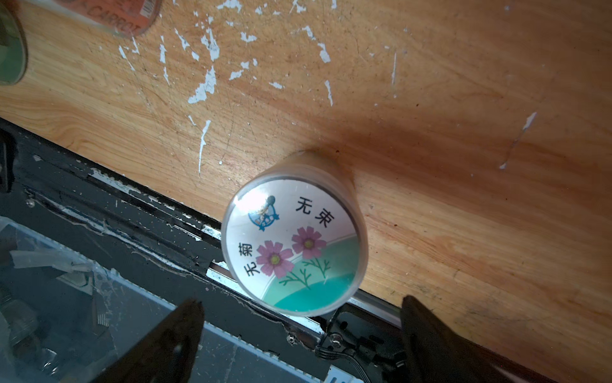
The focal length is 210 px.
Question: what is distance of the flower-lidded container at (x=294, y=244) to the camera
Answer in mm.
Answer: Approx. 118 mm

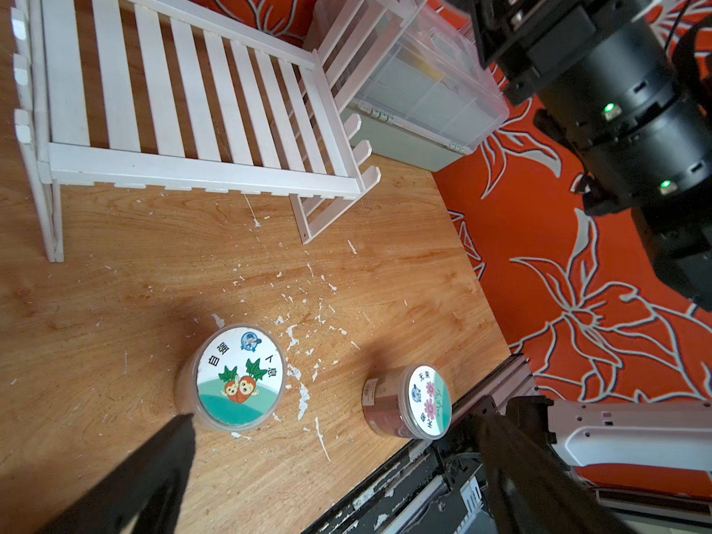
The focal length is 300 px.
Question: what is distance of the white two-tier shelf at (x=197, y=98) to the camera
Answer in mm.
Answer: Approx. 269 mm

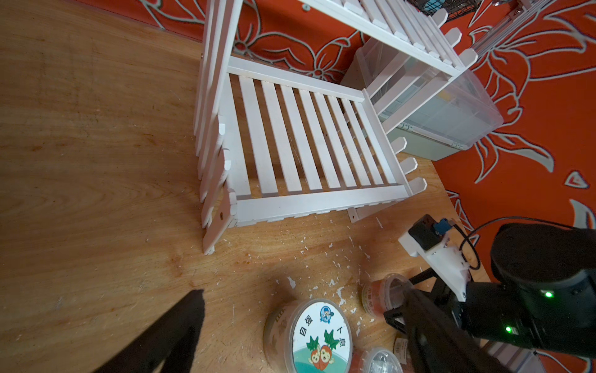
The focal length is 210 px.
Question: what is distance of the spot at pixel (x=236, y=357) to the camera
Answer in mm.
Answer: Approx. 260 mm

